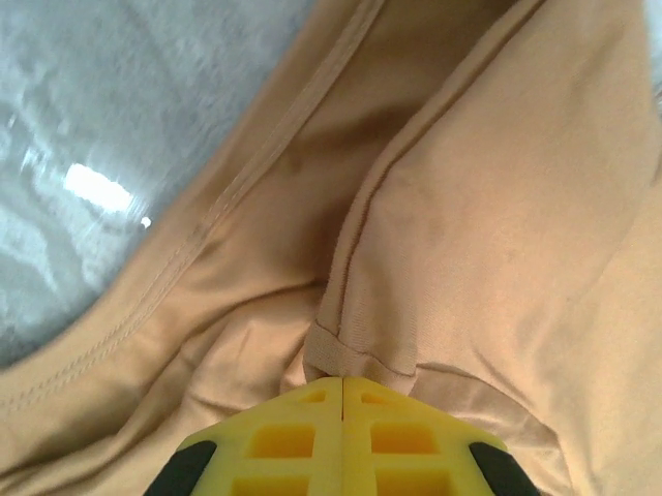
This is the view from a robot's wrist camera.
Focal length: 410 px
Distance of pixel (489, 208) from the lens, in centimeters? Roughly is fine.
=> Close to 11cm.
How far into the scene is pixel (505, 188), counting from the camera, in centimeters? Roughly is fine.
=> Close to 11cm.
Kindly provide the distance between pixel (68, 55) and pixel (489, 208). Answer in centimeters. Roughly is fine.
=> Around 11cm.
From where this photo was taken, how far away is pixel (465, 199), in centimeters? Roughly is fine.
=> 11cm from the camera.
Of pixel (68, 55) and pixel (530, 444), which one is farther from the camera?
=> Pixel (530, 444) is the more distant one.
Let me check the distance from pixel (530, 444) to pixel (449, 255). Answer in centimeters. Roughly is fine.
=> About 10cm apart.
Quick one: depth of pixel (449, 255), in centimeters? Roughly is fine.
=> Approximately 11cm.
